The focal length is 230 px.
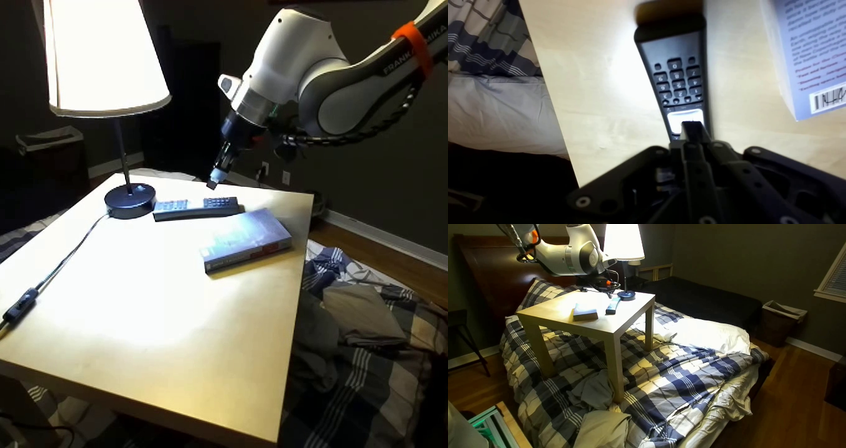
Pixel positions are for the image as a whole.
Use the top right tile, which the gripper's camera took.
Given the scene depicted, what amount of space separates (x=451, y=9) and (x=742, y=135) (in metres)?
0.727

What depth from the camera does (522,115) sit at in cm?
77.3

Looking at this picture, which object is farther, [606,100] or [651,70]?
[606,100]

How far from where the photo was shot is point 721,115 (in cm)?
25.0

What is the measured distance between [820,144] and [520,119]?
82.8 cm

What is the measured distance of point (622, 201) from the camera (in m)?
0.088

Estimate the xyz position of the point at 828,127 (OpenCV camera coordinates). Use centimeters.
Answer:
(20.8, 1.8, 26.4)

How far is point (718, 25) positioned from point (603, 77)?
110 millimetres

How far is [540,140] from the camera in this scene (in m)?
0.860

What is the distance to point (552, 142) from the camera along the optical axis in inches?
34.21

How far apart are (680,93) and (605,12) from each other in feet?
0.279

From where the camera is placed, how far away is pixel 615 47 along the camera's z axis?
0.191 m

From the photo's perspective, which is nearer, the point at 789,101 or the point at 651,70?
the point at 651,70

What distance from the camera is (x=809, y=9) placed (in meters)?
0.132

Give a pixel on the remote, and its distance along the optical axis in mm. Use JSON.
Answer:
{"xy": [678, 77], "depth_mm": 178}

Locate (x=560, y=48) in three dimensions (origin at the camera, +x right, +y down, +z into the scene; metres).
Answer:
(-0.075, -0.054, 0.194)

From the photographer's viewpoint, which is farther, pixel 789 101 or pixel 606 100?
pixel 606 100

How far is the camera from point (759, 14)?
165 mm

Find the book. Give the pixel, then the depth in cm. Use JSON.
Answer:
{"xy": [811, 58], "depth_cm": 15.7}
